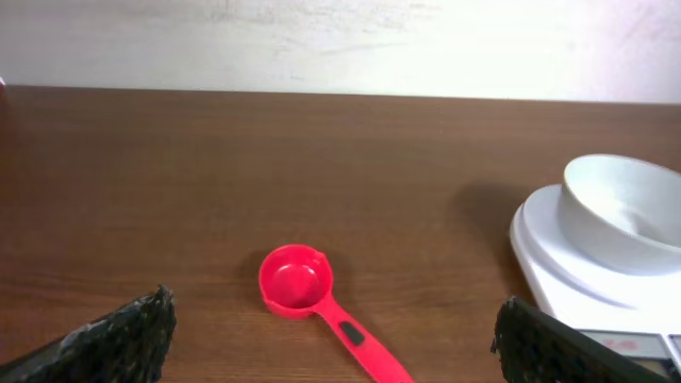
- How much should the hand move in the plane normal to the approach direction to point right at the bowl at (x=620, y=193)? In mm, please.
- 273 mm right and 75 mm down
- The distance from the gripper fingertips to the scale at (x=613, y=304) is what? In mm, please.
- around 287 mm
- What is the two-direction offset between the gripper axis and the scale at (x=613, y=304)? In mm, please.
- 218 mm right and 128 mm down
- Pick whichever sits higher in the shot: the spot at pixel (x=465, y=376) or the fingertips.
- the fingertips
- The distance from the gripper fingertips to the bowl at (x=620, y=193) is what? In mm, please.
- around 364 mm
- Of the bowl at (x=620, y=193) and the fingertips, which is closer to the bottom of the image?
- the fingertips
